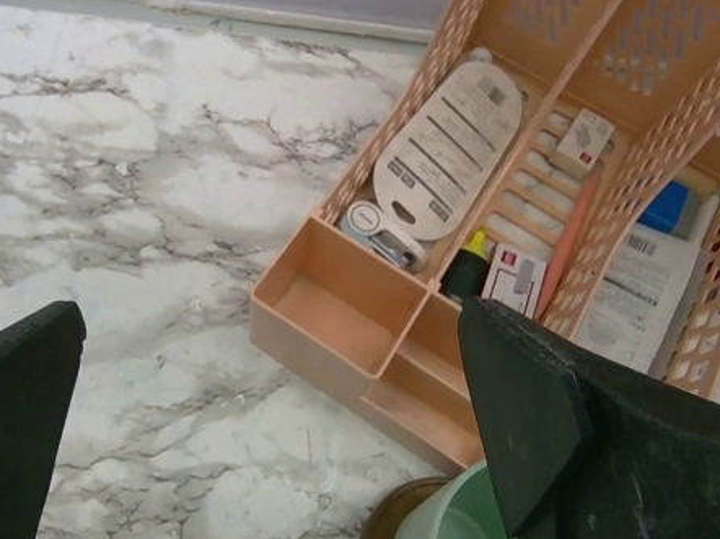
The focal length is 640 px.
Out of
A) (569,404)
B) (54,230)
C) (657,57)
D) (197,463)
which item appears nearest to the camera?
(569,404)

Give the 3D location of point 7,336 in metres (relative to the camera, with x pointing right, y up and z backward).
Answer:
(-0.064, -0.012, -0.112)

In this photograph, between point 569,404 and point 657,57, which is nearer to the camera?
point 569,404

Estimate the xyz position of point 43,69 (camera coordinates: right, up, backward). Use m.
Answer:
(-0.254, 0.160, -0.482)

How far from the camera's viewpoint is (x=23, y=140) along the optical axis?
45.6 cm

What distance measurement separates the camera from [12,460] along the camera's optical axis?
0.352ft

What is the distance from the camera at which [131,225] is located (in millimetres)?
445

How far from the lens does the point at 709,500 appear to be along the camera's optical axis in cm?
6.6

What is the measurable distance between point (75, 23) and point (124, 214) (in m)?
0.189

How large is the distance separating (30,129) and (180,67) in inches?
5.02

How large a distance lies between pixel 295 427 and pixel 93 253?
7.23 inches

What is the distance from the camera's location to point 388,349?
0.397 meters

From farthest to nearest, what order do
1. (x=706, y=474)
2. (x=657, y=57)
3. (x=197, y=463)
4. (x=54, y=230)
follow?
(x=657, y=57), (x=54, y=230), (x=197, y=463), (x=706, y=474)

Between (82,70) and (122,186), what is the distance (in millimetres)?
115

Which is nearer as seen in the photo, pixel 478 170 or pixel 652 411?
pixel 652 411

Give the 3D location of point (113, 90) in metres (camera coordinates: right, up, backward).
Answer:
(-0.196, 0.142, -0.486)

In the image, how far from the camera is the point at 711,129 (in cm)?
35.8

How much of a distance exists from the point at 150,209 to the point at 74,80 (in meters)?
0.134

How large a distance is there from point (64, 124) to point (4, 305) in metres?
0.148

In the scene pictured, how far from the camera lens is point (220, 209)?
18.22 inches

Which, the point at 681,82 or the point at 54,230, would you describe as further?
the point at 681,82

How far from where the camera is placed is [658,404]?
0.289 ft

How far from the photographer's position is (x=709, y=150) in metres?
0.511
